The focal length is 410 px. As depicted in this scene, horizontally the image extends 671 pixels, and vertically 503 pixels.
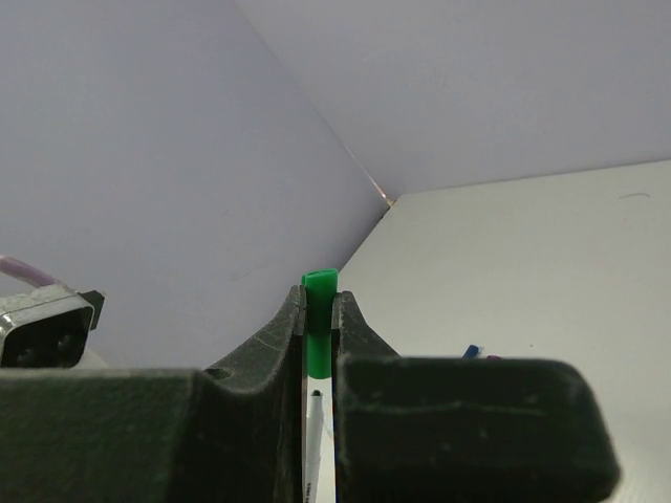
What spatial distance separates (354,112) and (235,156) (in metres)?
0.256

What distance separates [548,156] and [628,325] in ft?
1.074

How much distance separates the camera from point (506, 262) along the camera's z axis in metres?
0.590

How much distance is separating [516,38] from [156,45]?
22.91 inches

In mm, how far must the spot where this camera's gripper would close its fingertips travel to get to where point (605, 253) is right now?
474

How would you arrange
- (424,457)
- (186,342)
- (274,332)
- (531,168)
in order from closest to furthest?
(424,457)
(274,332)
(531,168)
(186,342)

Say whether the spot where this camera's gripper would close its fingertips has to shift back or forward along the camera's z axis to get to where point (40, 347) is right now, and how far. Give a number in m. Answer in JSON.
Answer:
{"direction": "forward", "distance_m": 0.045}

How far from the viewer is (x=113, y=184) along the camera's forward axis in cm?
67.8

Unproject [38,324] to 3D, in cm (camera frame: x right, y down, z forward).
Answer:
(-14.0, 3.5, 18.7)

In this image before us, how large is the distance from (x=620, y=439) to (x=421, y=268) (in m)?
0.393

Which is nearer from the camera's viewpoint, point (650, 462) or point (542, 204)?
point (650, 462)

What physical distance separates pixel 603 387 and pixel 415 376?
0.444 m

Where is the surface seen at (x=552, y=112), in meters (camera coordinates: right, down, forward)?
(0.302, -0.197, 0.591)

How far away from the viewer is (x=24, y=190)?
60.8 cm

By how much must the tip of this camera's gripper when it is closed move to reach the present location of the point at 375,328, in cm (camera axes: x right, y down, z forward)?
(5.5, 11.2, 51.3)

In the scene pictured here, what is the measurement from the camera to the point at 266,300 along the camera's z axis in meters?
0.843

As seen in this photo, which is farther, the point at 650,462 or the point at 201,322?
the point at 201,322

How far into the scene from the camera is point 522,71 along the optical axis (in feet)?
1.875

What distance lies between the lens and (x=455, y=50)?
1.988 feet

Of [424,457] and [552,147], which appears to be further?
[552,147]

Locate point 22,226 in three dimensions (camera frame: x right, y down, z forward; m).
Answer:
(-0.479, -0.032, 0.608)

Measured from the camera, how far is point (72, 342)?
21.0cm

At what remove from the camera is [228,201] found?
0.792 meters

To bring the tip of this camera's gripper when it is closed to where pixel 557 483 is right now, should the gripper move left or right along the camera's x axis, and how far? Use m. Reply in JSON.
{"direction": "right", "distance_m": 0.018}

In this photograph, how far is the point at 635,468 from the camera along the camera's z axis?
32.8cm

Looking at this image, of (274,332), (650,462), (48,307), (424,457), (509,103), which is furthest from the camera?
(509,103)

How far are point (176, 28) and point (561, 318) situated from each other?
2.512 ft
